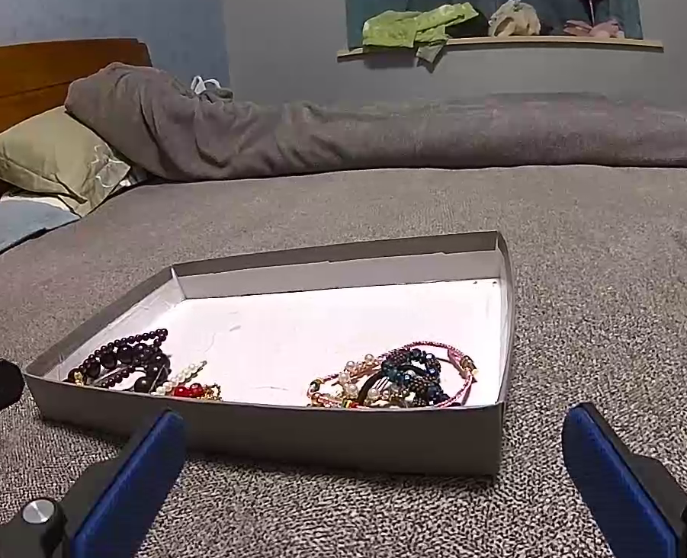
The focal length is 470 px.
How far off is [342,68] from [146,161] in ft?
4.74

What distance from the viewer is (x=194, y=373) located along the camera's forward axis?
0.938 ft

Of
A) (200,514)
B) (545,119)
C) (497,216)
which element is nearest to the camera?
(200,514)

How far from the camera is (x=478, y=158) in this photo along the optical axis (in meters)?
0.78

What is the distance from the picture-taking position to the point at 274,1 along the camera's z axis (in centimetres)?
217.0

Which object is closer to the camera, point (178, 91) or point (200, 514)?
point (200, 514)

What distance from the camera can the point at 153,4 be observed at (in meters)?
1.77

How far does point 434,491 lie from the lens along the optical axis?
16.5 centimetres

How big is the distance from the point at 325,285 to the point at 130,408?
19.0cm

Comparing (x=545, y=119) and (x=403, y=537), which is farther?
(x=545, y=119)

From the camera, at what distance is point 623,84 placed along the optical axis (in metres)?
1.79

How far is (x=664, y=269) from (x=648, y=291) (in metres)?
0.05

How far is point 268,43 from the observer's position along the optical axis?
7.494 feet

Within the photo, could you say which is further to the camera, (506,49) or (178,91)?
(506,49)

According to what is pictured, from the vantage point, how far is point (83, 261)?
2.007 feet

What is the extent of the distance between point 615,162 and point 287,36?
204.9 centimetres

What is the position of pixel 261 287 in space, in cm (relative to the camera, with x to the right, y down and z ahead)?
(-6.8, 0.7, 38.6)

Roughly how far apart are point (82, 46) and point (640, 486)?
6.233 feet

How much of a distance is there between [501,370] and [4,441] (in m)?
0.31

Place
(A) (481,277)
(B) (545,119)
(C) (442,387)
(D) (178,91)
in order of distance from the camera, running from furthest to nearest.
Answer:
(D) (178,91) > (B) (545,119) > (A) (481,277) > (C) (442,387)

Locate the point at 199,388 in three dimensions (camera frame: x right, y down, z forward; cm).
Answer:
(-8.4, 6.3, 26.0)

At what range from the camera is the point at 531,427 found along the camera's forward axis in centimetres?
18.9

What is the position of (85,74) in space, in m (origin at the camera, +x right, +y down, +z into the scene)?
(-0.948, -0.742, 1.411)
